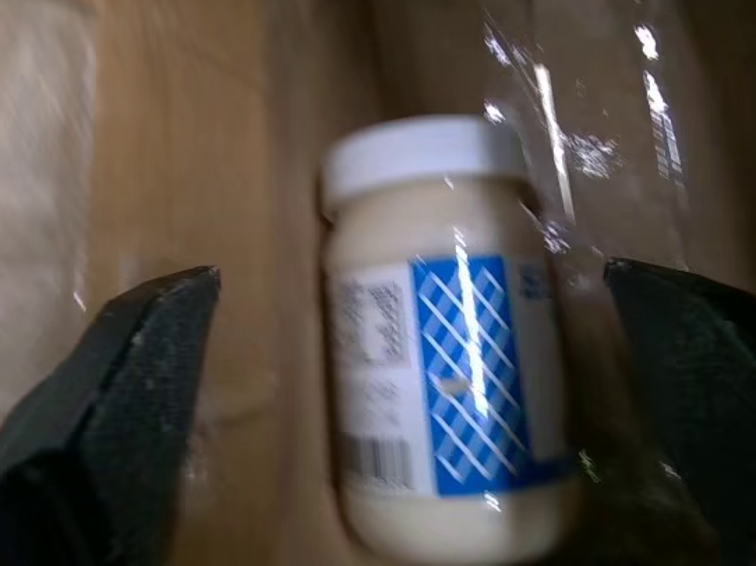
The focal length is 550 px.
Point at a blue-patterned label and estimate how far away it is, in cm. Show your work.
Pixel: (449, 350)
Endpoints: (438, 259), (459, 495)
Apparent span = √((459 − 438)² + (495 − 259)²) = 237 px
Actual span ≈ 4.5 cm
Distance = focal length × actual span ÷ apparent span = 550 × 4.5 ÷ 237 = 10.4 cm
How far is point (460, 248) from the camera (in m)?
0.110
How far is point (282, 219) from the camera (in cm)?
12.9
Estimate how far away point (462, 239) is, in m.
0.111
